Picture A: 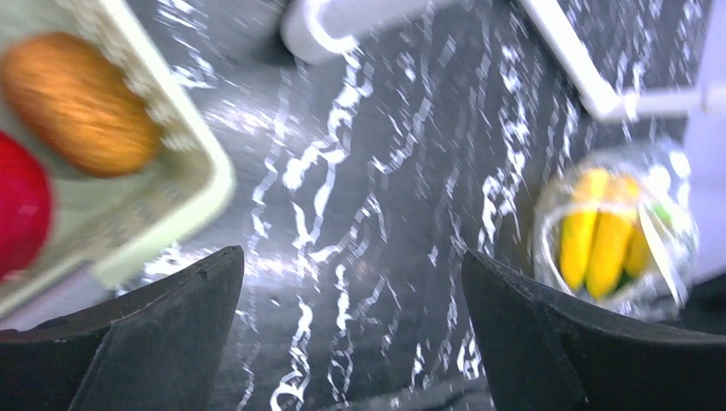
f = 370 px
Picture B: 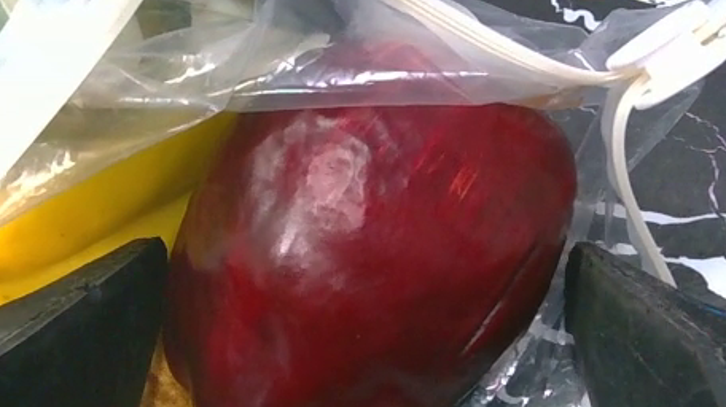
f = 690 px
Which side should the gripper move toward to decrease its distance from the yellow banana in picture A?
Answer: right
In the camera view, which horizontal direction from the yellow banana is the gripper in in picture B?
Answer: right
